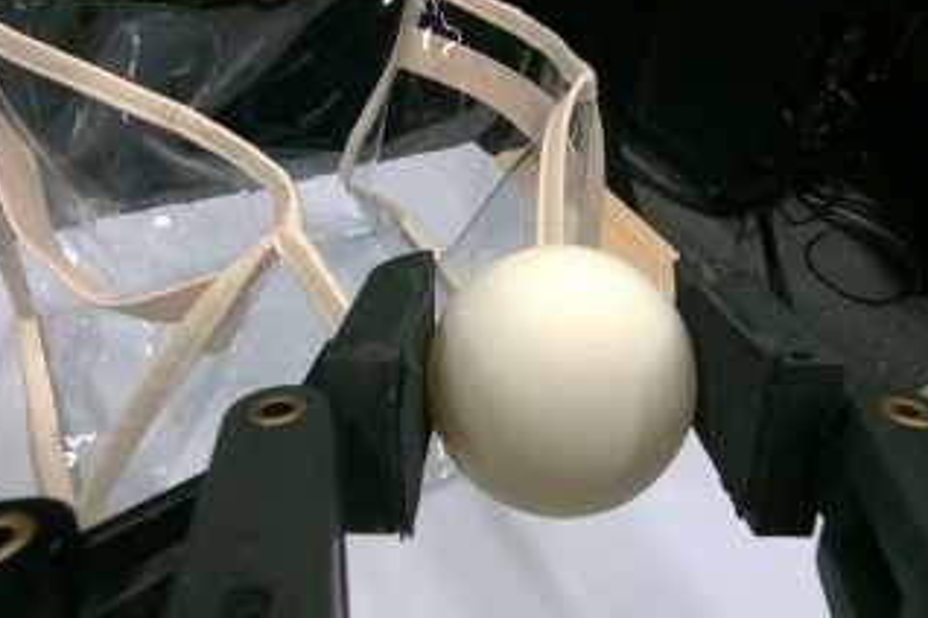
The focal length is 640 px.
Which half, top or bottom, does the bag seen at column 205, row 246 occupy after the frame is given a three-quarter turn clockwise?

Bottom.

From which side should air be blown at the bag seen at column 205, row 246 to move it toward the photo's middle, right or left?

Left.

